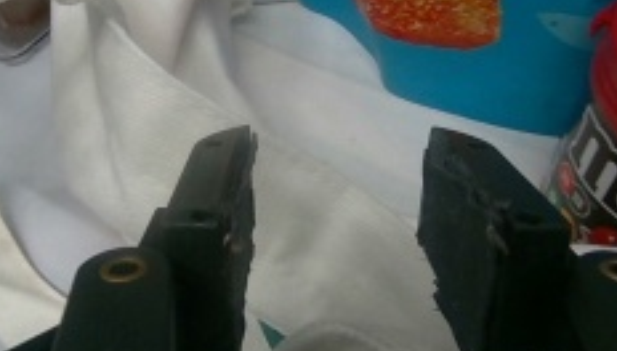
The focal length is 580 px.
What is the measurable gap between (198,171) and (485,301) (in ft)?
0.143

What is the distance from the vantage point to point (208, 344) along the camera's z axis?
0.248 feet

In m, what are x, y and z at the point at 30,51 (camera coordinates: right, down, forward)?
(-0.125, -0.056, 0.252)

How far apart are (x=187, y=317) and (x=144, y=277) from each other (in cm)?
1.1

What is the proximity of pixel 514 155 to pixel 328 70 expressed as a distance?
0.078 metres

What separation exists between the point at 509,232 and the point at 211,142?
48 mm

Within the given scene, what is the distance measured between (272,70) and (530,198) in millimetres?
168

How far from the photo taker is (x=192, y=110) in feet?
0.405

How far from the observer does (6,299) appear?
172mm

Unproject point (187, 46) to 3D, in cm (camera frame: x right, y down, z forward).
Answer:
(-3.9, -4.1, 18.1)

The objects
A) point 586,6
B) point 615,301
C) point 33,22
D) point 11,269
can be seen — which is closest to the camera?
point 615,301

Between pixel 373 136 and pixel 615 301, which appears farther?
pixel 373 136

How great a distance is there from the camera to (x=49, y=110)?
0.767 ft

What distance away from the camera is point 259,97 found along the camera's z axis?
0.745ft

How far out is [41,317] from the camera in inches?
6.71

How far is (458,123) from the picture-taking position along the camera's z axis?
8.40 inches

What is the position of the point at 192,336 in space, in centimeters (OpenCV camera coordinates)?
(-1.5, 2.1, 7.5)

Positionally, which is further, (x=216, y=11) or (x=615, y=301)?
(x=216, y=11)

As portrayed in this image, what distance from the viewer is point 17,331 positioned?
170 mm

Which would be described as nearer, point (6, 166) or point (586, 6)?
point (586, 6)

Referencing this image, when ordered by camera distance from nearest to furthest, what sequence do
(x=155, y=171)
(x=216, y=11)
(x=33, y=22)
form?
(x=155, y=171), (x=216, y=11), (x=33, y=22)

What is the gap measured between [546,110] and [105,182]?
0.144 meters

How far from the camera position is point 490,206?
3.13 inches
